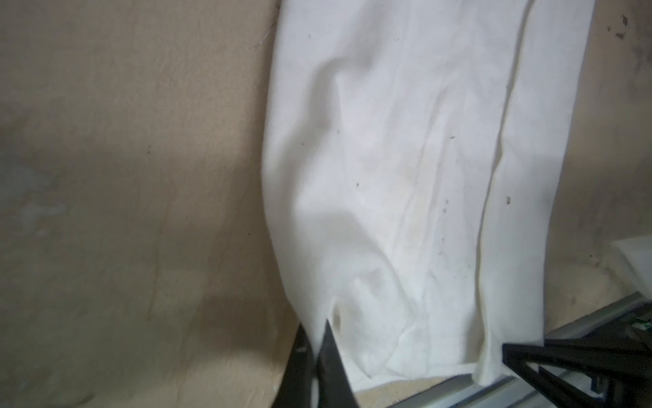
Please report the distance between the lens and the spot at (486, 285).
Options: 6.9 inches | 4.0 inches | 1.3 inches | 2.3 inches
Answer:
6.9 inches
how far away is the spot at (103, 118) from the camera in this shot
Options: 2.4 inches | 5.0 inches | 1.6 inches | 3.4 inches
Answer:
3.4 inches
Tell me the distance from the viewpoint to the spot at (229, 184).
Options: 6.2 inches | 2.8 inches | 4.2 inches | 1.9 inches
Answer:
4.2 inches
How far into the scene is the spot at (166, 72), counting from the camera?
Options: 6.0 inches | 3.7 inches | 2.3 inches
Answer:
3.7 inches
How far is the spot at (111, 184) from me, looking through this camera?
Options: 2.2 inches | 1.3 inches | 3.6 inches | 5.9 inches
Answer:
3.6 inches
